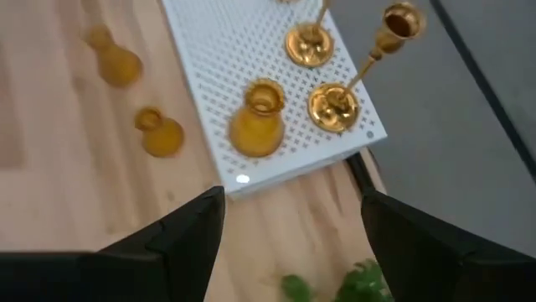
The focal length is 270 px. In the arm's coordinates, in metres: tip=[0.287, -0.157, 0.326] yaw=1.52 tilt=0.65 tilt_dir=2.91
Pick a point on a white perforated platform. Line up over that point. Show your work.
White perforated platform: pixel (229, 32)
Going straight down, the gripper lands at: (246, 221)
Gap right in the picture ≈ -0.035 m
Gap up in the picture ≈ 0.240 m
Picture right, in the arm's axes = (cos(yaw), sin(yaw)) = (cos(1.52), sin(1.52)) = (0.051, 0.999)
Picture up, in the arm's axes = (-sin(yaw), cos(yaw)) = (-0.999, 0.051)
Move = gap right × picture right + gap up × picture up = -0.035 × (0.051, 0.999) + 0.240 × (-0.999, 0.051) = (-0.242, -0.023) m
Goal = tip + move = (0.287, -0.157) + (-0.242, -0.023) = (0.045, -0.180) m
Distance to move = √((-0.242)² + (-0.023)²) = 0.243 m
Already lined up (within 0.02 m)? 0.243 ≥ 0.02, so no
